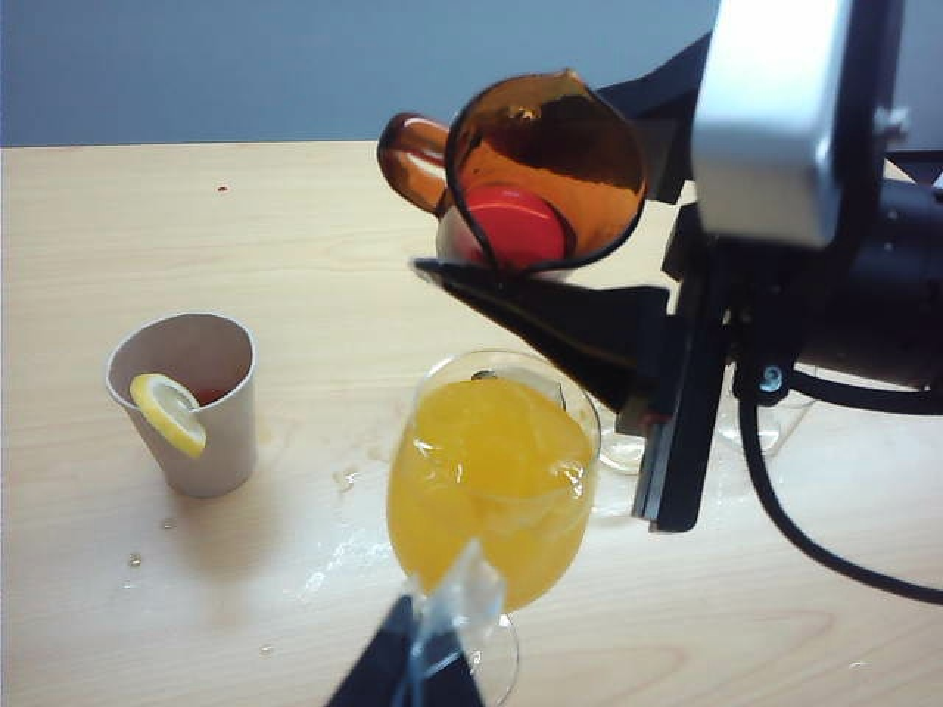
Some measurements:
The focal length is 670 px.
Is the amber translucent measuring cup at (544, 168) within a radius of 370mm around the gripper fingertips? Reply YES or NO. YES
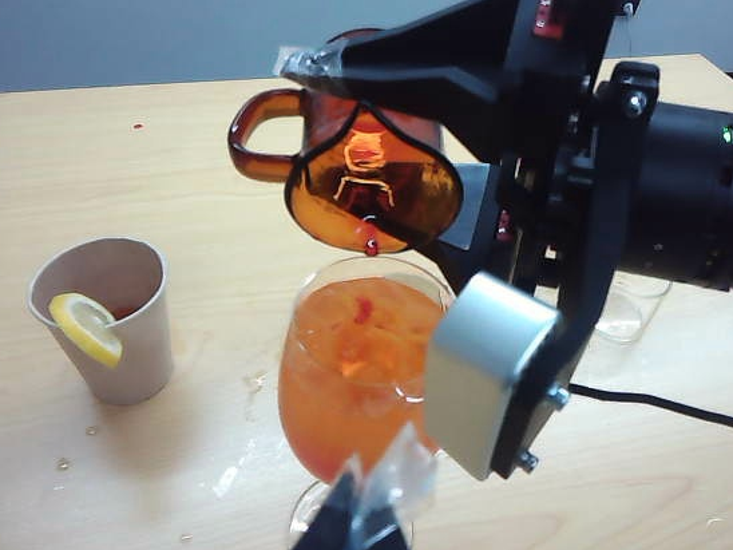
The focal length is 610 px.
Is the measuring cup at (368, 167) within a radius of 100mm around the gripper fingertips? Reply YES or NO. NO
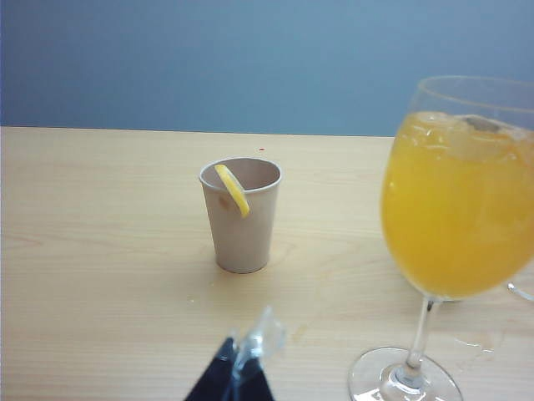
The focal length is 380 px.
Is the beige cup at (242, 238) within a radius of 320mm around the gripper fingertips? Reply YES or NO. YES
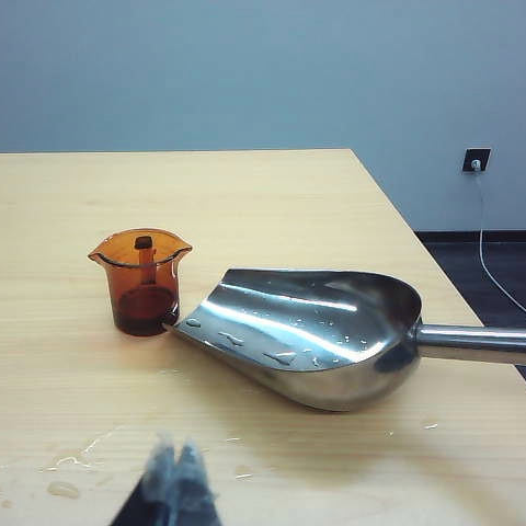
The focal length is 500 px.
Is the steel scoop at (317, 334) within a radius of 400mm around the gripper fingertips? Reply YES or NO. YES
